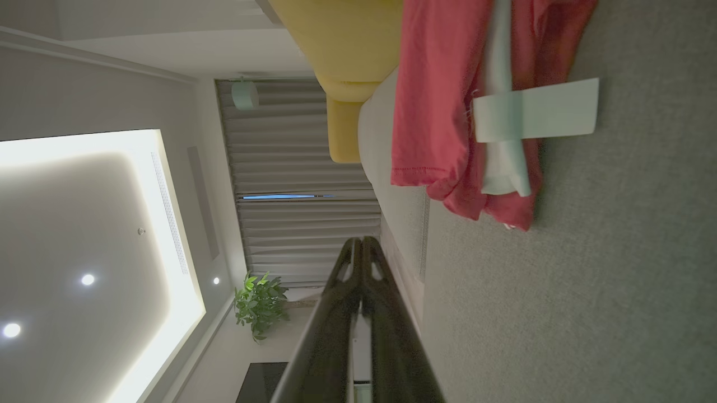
What's the range from the camera to the surface at (x=156, y=338)? Report lengths in m.
Answer: approx. 2.8 m
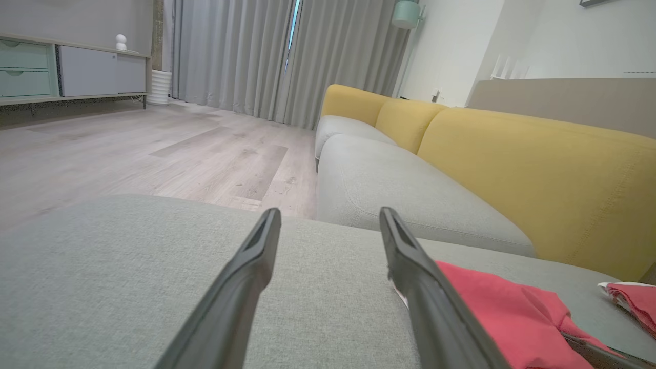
What's the range from the camera to the surface at (x=323, y=235)? Report lengths in m.
Answer: approx. 0.4 m
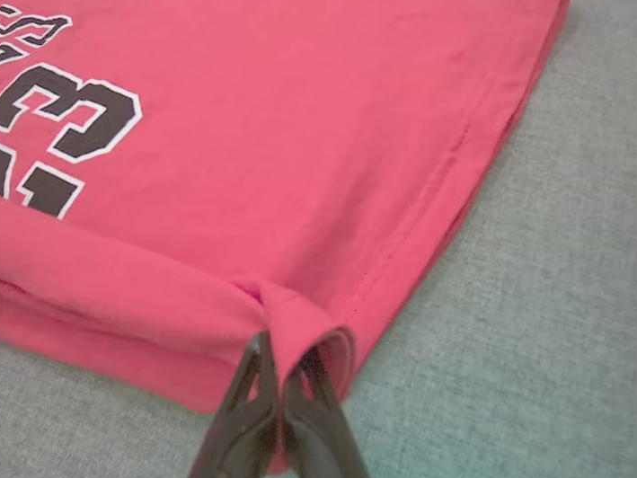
What's the range from the camera to the surface at (x=494, y=33)? Report lengths in m.
Answer: approx. 0.2 m
